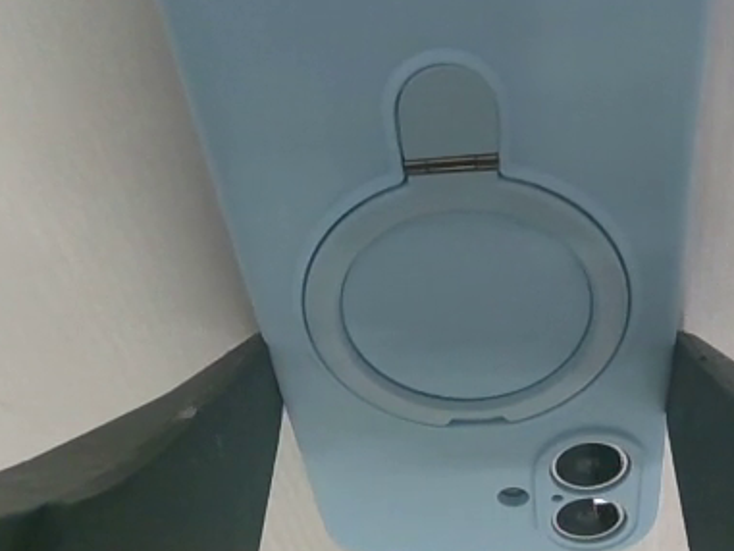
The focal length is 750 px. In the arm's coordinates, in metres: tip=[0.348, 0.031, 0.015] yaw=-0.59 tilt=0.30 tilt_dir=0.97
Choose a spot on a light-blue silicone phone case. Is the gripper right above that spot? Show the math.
Light-blue silicone phone case: at (434, 10)
Going straight down, the gripper lands at: (475, 351)
Offset right in the picture ≈ -0.004 m
Offset up in the picture ≈ 0.071 m
Picture right, in the arm's axes = (cos(yaw), sin(yaw)) = (cos(-0.59), sin(-0.59)) = (0.831, -0.556)
Picture up, in the arm's axes = (-sin(yaw), cos(yaw)) = (0.556, 0.831)
Move = offset right × picture right + offset up × picture up = -0.004 × (0.831, -0.556) + 0.071 × (0.556, 0.831) = (0.036, 0.061) m
New position = tip + move = (0.348, 0.031) + (0.036, 0.061) = (0.384, 0.092) m
Distance to move = √(0.036² + 0.061²) = 0.071 m
Lined up (within 0.02 m)? 0.071 ≥ 0.02, so no
